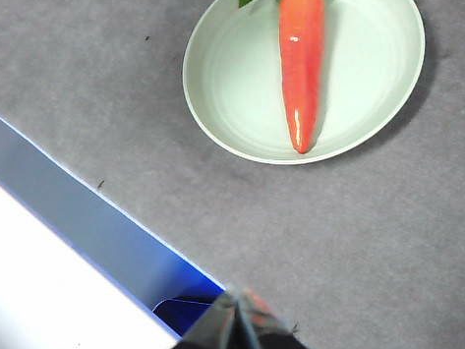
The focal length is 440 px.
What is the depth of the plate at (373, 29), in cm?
36.0
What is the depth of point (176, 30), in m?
0.435
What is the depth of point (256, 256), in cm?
34.9
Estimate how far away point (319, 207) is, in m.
0.347
